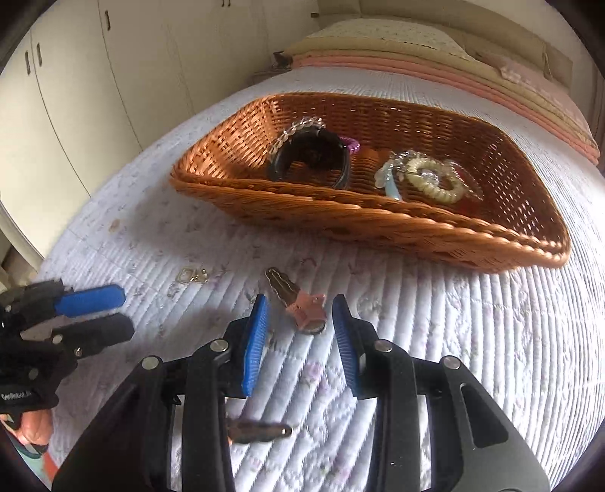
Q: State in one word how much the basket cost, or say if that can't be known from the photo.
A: Unknown
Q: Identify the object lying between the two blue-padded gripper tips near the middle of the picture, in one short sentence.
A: It is a hair clip with a pink star-shaped decoration.
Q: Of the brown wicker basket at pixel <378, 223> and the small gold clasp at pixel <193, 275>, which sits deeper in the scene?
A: the small gold clasp
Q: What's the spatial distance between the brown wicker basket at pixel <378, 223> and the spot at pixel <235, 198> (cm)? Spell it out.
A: seven centimetres
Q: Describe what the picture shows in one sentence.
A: Black grippers with blue-lined tips reach over a bed with a pale quilted cover, where small hair accessories lie in front of a woven basket holding more accessories.
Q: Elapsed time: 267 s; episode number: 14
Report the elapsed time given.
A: 267 s
